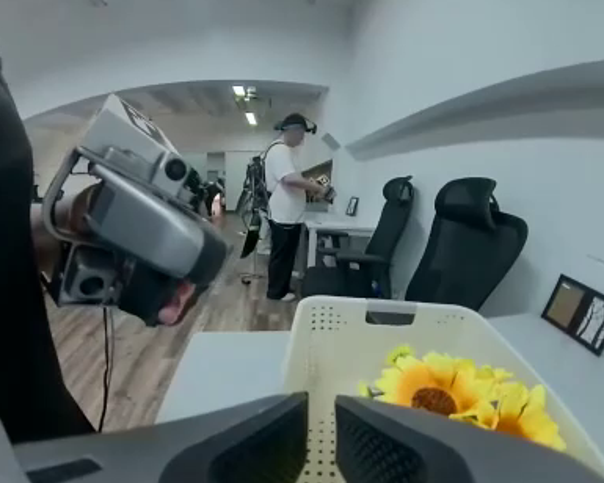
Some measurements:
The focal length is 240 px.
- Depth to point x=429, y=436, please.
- I'd estimate 5.2 cm.
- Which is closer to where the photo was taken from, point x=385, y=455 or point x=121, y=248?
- Point x=385, y=455, I think.
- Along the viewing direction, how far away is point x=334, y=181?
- I'd estimate 260.9 cm.
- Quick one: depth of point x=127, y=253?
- Point x=127, y=253 sits about 9.6 cm away.
